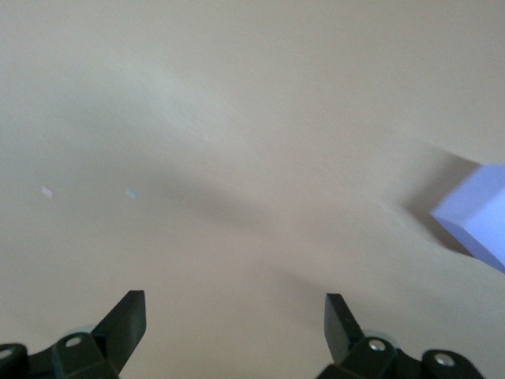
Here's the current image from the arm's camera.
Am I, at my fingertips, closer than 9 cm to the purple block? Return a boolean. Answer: false
